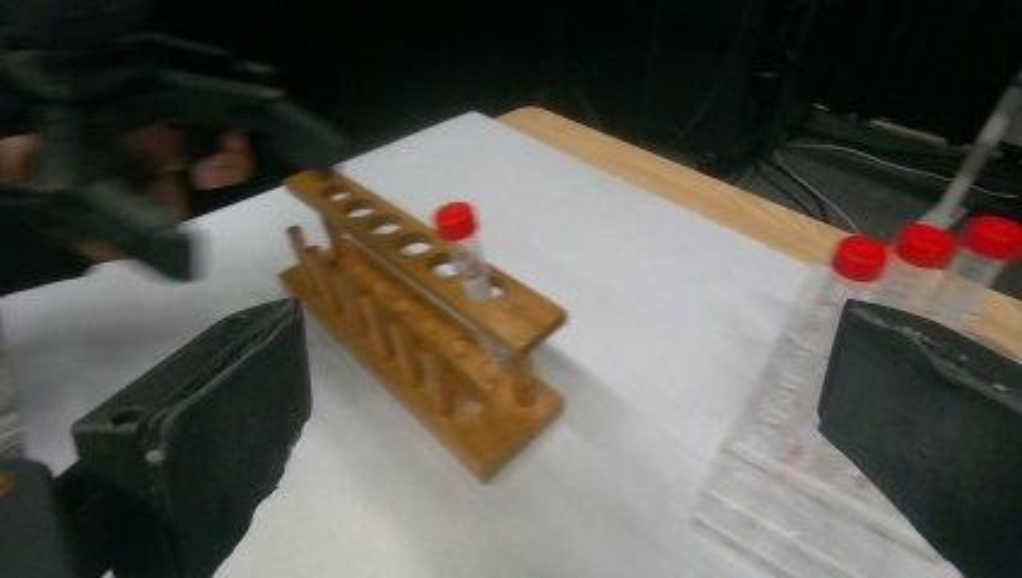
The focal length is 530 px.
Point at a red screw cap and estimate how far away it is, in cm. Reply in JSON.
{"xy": [924, 246], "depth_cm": 22.7}
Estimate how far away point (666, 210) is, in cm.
47.9
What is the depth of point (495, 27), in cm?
134.7
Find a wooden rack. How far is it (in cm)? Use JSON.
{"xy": [442, 379], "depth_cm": 28.8}
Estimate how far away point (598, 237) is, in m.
0.453
